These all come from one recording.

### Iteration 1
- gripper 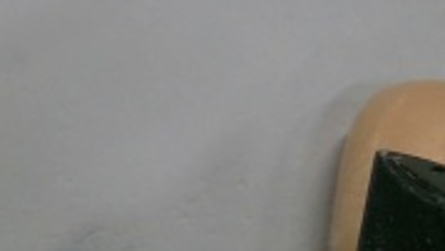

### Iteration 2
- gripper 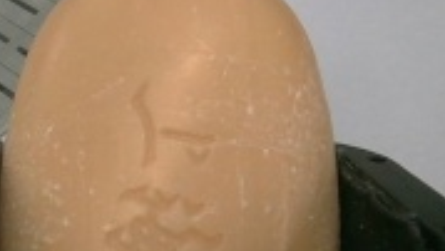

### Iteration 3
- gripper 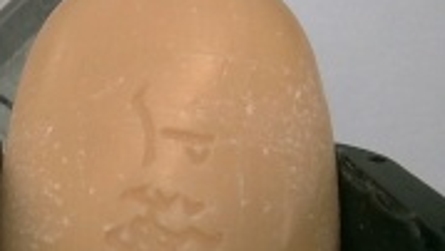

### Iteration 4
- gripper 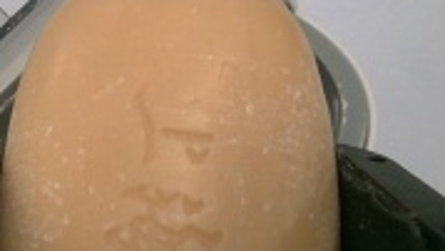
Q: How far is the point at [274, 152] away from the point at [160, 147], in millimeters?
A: It comes to 19mm.
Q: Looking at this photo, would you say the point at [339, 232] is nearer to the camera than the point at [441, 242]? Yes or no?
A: no
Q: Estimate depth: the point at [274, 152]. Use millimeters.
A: About 91mm from the camera.
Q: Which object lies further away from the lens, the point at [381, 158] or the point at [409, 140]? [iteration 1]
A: The point at [409, 140] is the more distant one.
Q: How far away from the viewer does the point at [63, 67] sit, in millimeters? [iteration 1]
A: 155mm, roughly.
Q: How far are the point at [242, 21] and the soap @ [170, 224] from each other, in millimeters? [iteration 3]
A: 40mm
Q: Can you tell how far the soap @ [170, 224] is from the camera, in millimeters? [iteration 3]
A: Roughly 80mm.
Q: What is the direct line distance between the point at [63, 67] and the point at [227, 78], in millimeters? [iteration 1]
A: Just about 49mm.
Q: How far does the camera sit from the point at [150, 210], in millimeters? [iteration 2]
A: Somewhere near 80mm.
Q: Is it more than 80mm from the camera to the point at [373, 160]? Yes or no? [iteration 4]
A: yes
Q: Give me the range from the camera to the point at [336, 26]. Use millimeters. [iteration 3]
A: Looks like 239mm.
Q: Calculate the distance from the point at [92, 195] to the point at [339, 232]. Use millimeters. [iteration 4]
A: That's roughly 46mm.
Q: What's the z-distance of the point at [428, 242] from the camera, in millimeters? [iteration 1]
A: 89mm or so.
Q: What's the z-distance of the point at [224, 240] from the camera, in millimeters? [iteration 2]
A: Maybe 81mm.
